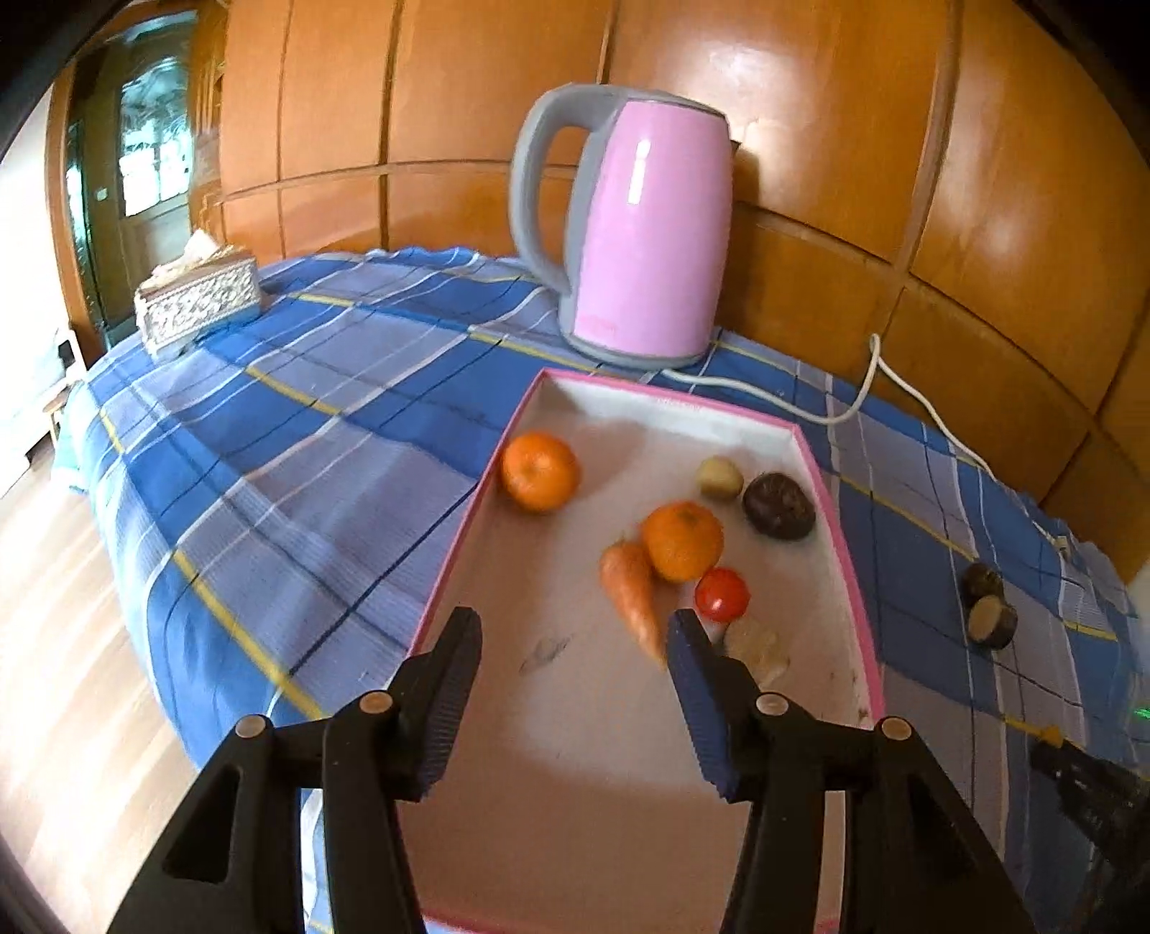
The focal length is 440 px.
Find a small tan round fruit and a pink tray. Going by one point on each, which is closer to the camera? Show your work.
Small tan round fruit: pixel (720, 481), depth ≈ 24.9 cm
Pink tray: pixel (573, 812), depth ≈ 13.1 cm
Depths: 13.1 < 24.9
Answer: pink tray
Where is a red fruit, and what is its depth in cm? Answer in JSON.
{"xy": [720, 591], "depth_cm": 18.5}
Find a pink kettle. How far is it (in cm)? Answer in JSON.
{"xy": [637, 280], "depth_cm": 32.0}
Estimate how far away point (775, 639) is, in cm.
16.6
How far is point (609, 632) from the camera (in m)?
0.19
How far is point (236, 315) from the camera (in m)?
0.40
